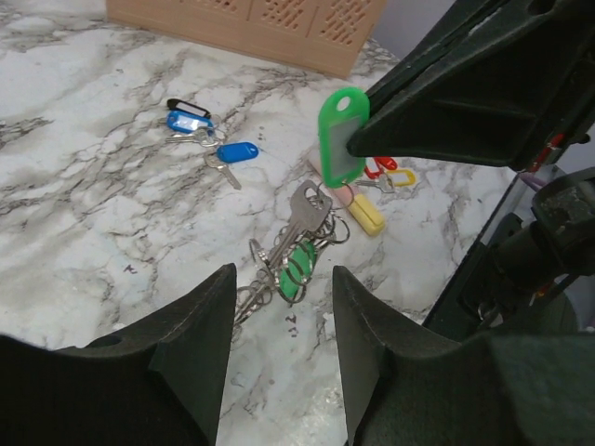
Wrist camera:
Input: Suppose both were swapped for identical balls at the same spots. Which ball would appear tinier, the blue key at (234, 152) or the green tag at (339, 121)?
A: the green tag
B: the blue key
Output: B
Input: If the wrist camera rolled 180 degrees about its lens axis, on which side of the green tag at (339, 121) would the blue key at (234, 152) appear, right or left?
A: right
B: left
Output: A
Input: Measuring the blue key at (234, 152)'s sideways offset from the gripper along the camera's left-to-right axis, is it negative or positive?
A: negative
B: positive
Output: A
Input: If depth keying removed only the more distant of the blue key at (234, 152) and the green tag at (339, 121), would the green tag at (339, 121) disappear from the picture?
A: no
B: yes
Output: A
